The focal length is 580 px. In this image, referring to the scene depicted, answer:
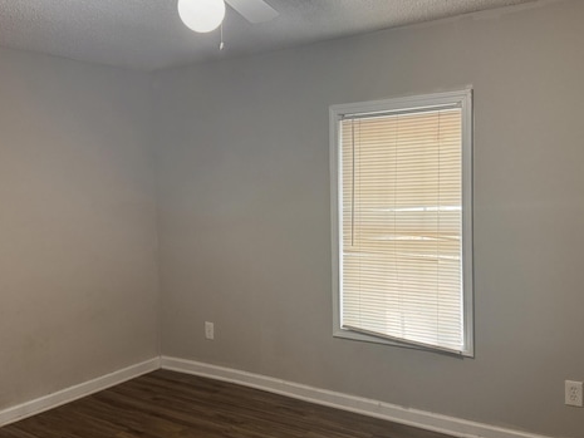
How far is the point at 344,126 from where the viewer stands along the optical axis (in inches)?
143

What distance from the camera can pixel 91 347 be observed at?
4165mm

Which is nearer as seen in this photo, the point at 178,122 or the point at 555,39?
the point at 555,39

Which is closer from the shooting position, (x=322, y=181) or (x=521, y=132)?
(x=521, y=132)

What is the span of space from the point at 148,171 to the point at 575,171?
306cm

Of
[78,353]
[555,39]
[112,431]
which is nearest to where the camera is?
[555,39]

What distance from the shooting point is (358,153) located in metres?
3.58

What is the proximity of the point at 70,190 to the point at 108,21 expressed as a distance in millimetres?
1316

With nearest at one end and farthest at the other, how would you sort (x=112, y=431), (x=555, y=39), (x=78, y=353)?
(x=555, y=39) < (x=112, y=431) < (x=78, y=353)

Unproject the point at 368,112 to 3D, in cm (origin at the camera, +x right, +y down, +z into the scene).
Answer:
(46, -64, 350)

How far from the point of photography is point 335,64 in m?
3.64

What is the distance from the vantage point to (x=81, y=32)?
3.39m

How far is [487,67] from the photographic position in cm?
311

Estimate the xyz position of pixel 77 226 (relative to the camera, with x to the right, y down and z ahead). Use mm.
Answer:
(-1478, 53, 4083)

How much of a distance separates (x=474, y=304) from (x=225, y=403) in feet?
5.75

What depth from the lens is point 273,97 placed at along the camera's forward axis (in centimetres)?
394

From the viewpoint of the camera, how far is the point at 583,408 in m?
2.89

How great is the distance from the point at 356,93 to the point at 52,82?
2005mm

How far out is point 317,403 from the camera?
379 centimetres

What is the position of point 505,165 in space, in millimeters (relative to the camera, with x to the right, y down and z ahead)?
(1134, -287, 3071)

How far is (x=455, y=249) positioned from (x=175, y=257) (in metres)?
2.23

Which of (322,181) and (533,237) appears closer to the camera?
(533,237)

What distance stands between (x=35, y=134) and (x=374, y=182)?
2194 millimetres
